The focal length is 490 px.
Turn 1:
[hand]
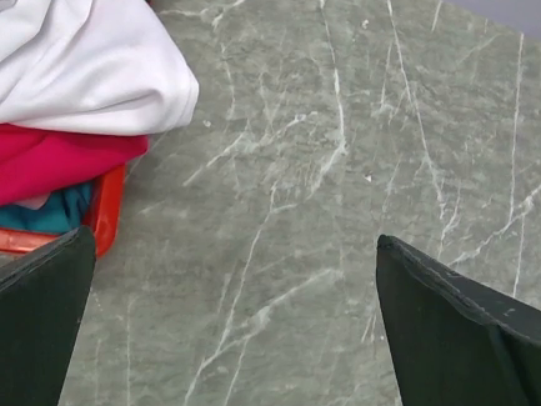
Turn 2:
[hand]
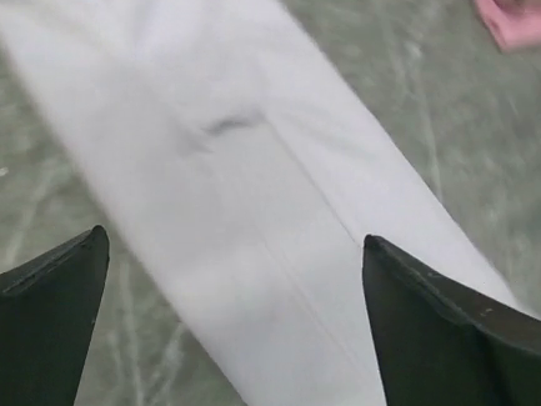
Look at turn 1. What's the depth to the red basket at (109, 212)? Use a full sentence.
The red basket at (109, 212) has a depth from the camera of 31.2 cm.
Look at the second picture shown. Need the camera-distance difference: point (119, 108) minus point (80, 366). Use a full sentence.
The front-to-back separation from point (80, 366) back to point (119, 108) is 25.4 cm.
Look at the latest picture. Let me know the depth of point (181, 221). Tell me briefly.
The camera sees point (181, 221) at a depth of 37.9 cm.
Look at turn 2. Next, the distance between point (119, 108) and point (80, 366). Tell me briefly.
The Euclidean distance from point (119, 108) to point (80, 366) measures 28.9 cm.
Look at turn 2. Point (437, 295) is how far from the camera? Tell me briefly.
The range from the camera to point (437, 295) is 9.7 cm.
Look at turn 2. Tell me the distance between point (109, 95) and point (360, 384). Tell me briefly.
Straight-line distance, point (109, 95) to point (360, 384): 30.6 cm.
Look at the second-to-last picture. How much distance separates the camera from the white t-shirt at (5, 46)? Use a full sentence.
Along the camera's viewing axis, the white t-shirt at (5, 46) is 27.0 cm out.
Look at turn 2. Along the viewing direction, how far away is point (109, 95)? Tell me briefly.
Point (109, 95) sits 38.2 cm from the camera.
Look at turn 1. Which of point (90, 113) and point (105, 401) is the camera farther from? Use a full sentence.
Of point (90, 113) and point (105, 401), the camera is farther from point (105, 401).
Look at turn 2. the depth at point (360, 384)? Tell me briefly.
The picture puts point (360, 384) at a depth of 40.0 cm.
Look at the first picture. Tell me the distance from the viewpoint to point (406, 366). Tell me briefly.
The picture puts point (406, 366) at a depth of 12.2 cm.
